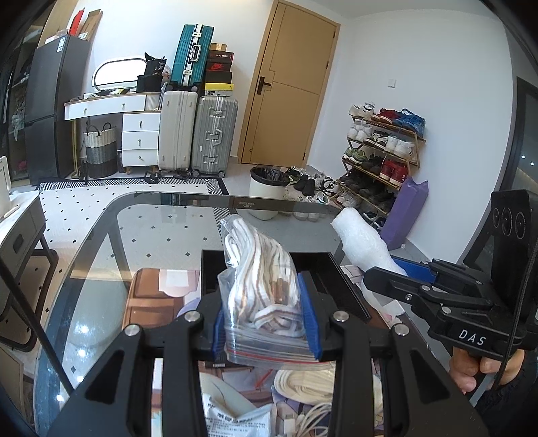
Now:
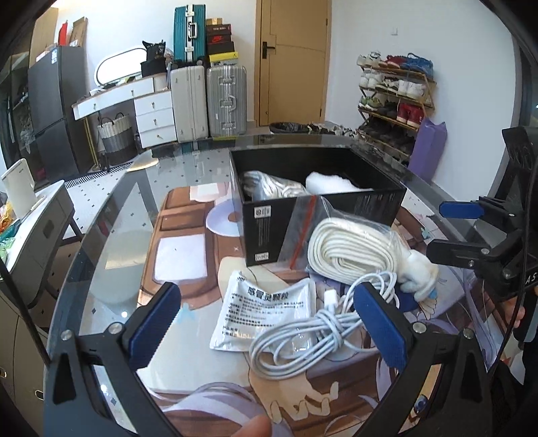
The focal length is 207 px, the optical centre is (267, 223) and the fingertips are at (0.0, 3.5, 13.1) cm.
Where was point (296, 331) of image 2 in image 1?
out of view
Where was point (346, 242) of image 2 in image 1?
[311, 377]
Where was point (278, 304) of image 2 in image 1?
[243, 423]
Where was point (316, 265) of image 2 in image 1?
[280, 388]
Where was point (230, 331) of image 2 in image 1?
out of view
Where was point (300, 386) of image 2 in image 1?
out of view
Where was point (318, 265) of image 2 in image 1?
[282, 389]
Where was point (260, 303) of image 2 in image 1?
[227, 423]
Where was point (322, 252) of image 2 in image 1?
[288, 381]
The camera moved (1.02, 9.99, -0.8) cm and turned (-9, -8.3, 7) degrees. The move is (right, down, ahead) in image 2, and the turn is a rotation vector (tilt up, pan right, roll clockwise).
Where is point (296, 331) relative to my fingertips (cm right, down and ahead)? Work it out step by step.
Match in image 1: out of view, so can't triangulate
Estimated depth ≈ 12.3 cm
Right of the camera ≈ 1.9 cm
Down from the camera ≈ 7.1 cm
From the fingertips = (right, down, depth) - fingertips = (1.9, 7.1, 12.3) - (0.0, 3.5, 13.1) = (1.9, 3.6, -0.8) cm
Between the fingers? no
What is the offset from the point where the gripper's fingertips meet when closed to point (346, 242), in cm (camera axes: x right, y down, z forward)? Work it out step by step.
Match in image 1: (311, 377)
Lens distortion: too large to triangulate
Estimated depth ≈ 15.9 cm
Right of the camera ≈ 6.4 cm
Down from the camera ≈ 1.6 cm
From the fingertips = (right, down, depth) - fingertips = (6.4, 1.6, 15.9) - (0.0, 3.5, 13.1) = (6.4, -1.9, 2.8) cm
Between the fingers? no
